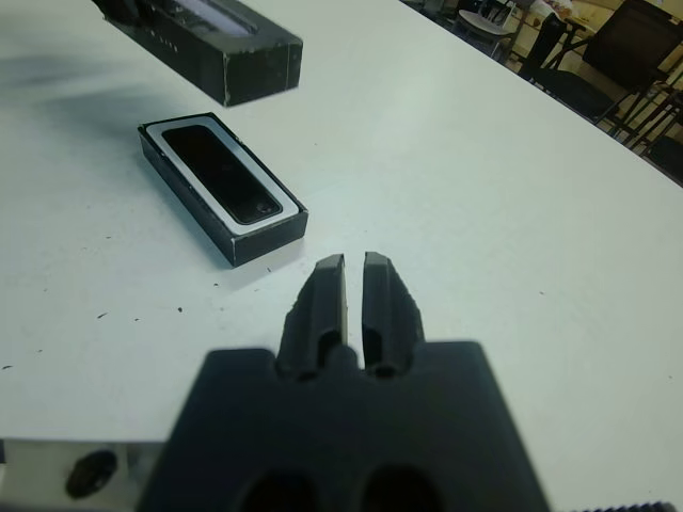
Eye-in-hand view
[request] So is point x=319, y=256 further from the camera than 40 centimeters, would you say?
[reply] no
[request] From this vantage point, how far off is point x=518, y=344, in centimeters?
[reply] The depth is 19.4 centimeters.
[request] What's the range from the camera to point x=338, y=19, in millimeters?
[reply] Roughly 453 millimeters from the viewpoint.
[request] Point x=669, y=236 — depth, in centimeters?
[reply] Its depth is about 33.4 centimeters.
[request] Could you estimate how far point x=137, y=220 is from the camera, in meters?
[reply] Close to 0.173 meters.
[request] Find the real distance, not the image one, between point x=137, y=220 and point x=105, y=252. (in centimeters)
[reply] They're about 2.5 centimeters apart.
